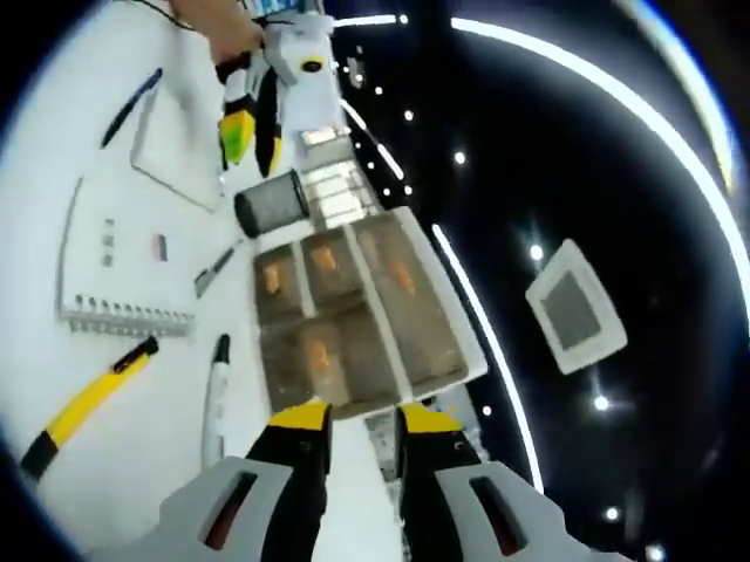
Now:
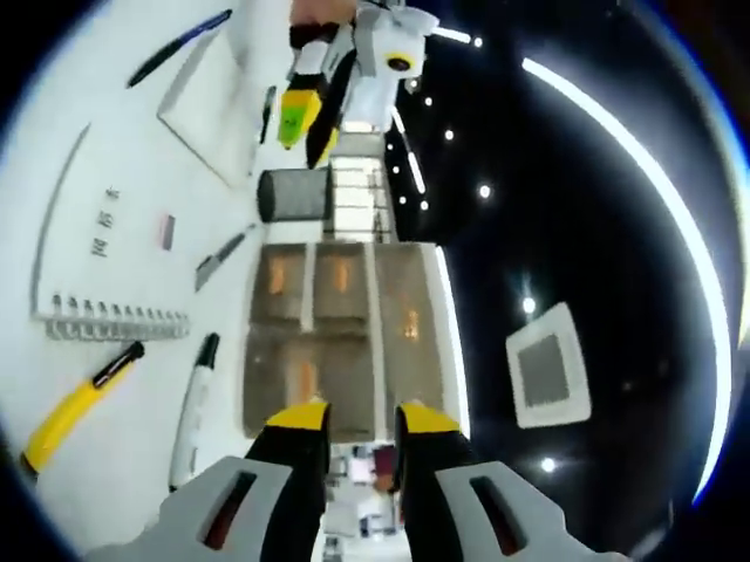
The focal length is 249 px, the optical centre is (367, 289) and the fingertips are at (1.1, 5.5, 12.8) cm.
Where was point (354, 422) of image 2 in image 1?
[378, 386]
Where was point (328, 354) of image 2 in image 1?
[335, 331]
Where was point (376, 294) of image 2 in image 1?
[365, 264]
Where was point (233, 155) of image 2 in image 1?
[204, 184]
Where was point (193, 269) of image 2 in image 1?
[192, 280]
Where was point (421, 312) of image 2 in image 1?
[413, 270]
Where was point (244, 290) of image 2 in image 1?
[246, 298]
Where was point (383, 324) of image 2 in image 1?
[379, 289]
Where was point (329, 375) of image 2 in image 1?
[342, 350]
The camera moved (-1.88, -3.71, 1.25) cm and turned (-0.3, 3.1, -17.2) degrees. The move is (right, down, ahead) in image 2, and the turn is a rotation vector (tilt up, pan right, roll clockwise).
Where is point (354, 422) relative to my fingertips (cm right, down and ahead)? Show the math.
In image 1: (378, 386)
Lens distortion: too large to triangulate
Depth by eye ≈ 21.0 cm
Right of the camera ≈ -1.2 cm
Down from the camera ≈ 12.4 cm
Offset = (right, down, depth) - fingertips = (-1.2, 12.4, 21.0) - (1.1, 5.5, 12.8) = (-2.3, 6.9, 8.2) cm
Would the fingertips close on that exact spot? no
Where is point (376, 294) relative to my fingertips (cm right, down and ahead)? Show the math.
In image 1: (365, 264)
Lens distortion: small
Corrected for the turn = (365, 264) rotated by (0.3, -3.1, 17.2) degrees = (359, 261)
Parallax in y = 261 - 294 = -33 px
Pixels from centre = 261 - 289 = -28 px
Depth = (focal length * move down - pixels from centre * move ahead) / parallax = (249 * (-3.71) - (-28) * 1.25) / (-33) = (-923.79 - (-35)) / (-33) = -888.79 / (-33) = 26.9 cm
Right of the camera = (x - centre x) * depth / focal length = (376 - 367) * 26.9 / 249 = 1.0 cm
Down from the camera = (y - centre y) * depth / focal length = (294 - 289) * 26.9 / 249 = 0.5 cm
Offset = (right, down, depth) - fingertips = (1.0, 0.5, 26.9) - (1.1, 5.5, 12.8) = (-0.1, -5.0, 14.1) cm
Would the fingertips close on that exact spot? no
